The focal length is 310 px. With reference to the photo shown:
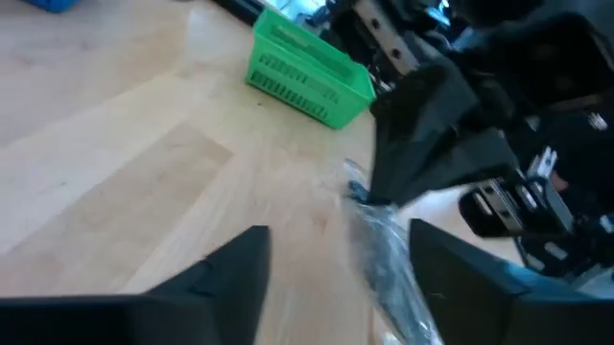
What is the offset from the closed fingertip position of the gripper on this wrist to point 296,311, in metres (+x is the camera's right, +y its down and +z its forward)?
(-0.018, 0.062, 0.076)

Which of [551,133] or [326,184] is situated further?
[551,133]

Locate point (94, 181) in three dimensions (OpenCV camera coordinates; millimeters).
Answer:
(-122, 3, 174)

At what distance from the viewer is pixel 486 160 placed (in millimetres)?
162

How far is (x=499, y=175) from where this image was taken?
0.172 m

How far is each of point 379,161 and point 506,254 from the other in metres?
0.335

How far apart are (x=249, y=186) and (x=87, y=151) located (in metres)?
0.105

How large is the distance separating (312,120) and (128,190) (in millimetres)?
226

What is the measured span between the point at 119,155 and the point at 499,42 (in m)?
0.229

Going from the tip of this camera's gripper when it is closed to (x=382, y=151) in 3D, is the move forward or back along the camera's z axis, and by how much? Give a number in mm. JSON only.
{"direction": "forward", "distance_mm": 45}

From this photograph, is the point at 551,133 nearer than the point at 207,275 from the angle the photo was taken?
No

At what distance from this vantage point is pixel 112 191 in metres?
0.177

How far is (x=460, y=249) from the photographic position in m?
0.080

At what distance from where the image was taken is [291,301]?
0.188 metres

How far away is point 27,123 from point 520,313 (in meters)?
0.242

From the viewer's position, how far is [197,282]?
2.51 inches

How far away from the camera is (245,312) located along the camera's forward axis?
0.076 meters

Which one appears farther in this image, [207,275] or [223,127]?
[223,127]

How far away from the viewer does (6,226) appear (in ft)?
0.454

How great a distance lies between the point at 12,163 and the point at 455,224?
1.303 feet

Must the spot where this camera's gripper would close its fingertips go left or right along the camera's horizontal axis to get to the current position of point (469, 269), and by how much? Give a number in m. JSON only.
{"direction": "right", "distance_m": 0.027}

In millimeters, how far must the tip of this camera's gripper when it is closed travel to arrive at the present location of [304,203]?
148

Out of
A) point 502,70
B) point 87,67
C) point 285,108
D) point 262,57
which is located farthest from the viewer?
point 285,108

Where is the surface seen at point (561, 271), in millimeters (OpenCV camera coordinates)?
(467, 178, 569)

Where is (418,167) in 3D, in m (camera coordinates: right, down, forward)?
(0.053, -0.004, 0.151)

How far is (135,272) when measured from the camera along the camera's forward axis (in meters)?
0.154

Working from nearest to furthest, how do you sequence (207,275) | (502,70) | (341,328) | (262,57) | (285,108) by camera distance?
(207,275)
(502,70)
(341,328)
(262,57)
(285,108)
